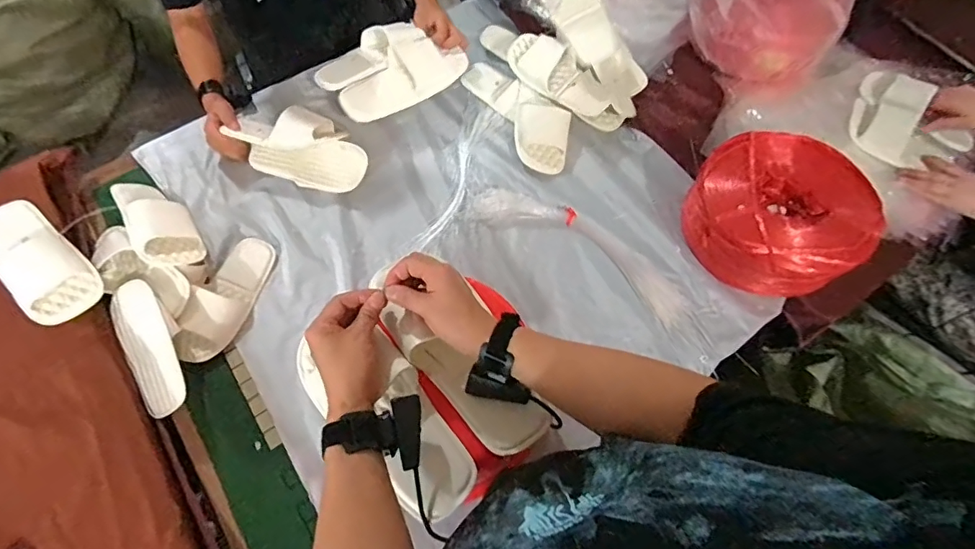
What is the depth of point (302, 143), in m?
0.950
